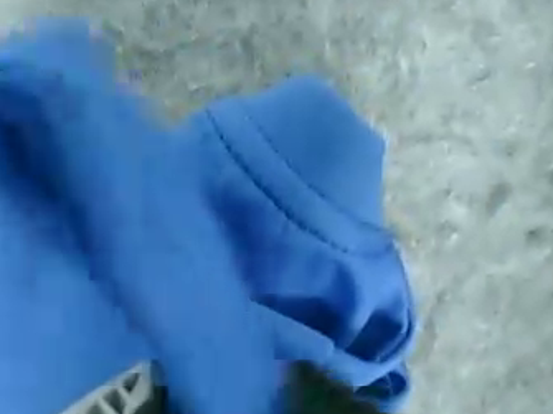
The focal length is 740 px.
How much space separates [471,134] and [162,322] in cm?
12.0

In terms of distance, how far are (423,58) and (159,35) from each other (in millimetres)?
72

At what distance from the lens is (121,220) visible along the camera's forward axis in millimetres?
125

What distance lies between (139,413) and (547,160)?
149 millimetres

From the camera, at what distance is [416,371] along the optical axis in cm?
21.4

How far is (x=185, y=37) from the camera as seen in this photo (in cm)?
20.3

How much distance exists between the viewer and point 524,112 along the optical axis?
0.21 m

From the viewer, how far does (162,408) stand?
0.12 m

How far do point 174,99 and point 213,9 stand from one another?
26mm

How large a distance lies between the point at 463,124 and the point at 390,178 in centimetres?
2.5

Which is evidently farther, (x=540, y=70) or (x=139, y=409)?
(x=540, y=70)

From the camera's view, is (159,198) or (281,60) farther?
(281,60)

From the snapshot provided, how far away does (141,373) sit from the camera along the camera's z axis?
0.12m

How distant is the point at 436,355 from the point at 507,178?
0.05 metres

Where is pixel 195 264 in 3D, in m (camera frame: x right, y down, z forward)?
(-0.014, 0.010, 0.129)

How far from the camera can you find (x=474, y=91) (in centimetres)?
21.4

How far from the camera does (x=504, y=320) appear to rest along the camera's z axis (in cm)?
21.6

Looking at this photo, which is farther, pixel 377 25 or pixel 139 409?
pixel 377 25

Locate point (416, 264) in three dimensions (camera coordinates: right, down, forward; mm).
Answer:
(39, 16, 212)

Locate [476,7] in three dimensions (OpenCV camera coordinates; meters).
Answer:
(0.054, -0.054, 0.214)

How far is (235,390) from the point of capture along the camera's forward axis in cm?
12.6
